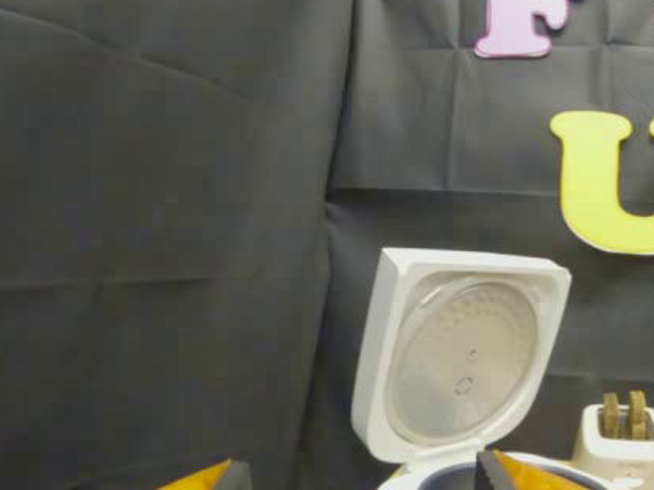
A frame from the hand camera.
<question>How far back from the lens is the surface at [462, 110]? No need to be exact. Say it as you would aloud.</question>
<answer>one thousand one hundred seventeen millimetres</answer>
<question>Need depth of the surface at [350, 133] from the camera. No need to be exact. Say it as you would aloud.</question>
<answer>one thousand two hundred fifty-eight millimetres</answer>
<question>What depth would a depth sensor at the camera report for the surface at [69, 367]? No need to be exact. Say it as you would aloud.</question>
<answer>six hundred seventy-one millimetres</answer>
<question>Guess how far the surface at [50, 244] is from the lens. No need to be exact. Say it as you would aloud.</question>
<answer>six hundred forty-seven millimetres</answer>
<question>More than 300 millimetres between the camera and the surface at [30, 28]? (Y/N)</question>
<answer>Y</answer>
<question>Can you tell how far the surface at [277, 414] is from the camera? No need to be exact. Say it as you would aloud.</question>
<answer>one thousand eighty-one millimetres</answer>
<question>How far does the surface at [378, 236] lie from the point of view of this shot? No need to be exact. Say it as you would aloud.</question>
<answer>one thousand one hundred sixty-two millimetres</answer>
